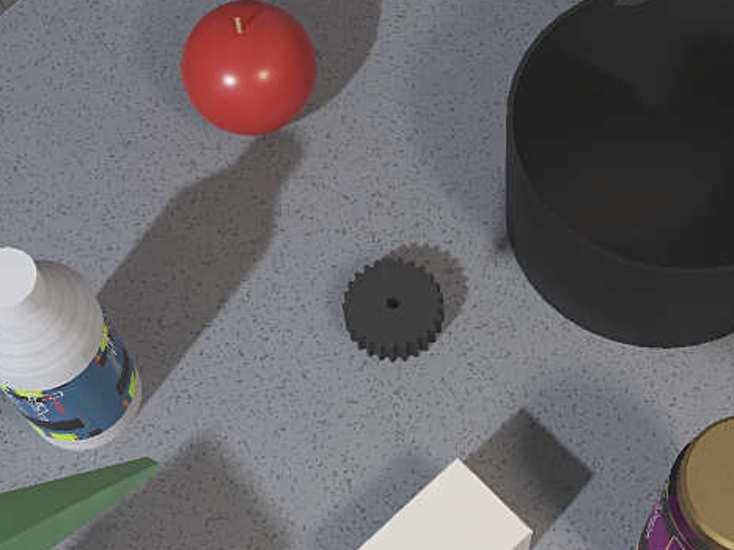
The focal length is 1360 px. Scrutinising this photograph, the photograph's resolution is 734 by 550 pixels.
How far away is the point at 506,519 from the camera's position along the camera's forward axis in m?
0.635

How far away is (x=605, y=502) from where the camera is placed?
2.241 ft

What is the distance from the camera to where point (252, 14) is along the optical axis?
74.3 cm

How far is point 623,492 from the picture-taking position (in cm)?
68.5

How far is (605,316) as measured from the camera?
0.697 m

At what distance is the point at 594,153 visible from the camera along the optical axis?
2.516ft

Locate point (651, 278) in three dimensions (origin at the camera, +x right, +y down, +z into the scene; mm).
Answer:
(134, 2, 641)

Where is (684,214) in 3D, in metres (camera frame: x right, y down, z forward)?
(0.175, -0.033, 0.747)

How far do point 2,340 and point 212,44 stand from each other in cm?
21.4

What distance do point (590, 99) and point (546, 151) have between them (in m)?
0.043

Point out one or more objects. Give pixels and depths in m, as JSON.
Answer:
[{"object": "pot", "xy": [668, 145], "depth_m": 0.766}, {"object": "gear", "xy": [393, 310], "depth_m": 0.716}, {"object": "jar", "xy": [731, 520], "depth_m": 0.534}]

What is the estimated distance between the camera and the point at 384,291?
2.367 ft

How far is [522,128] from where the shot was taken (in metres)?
0.738
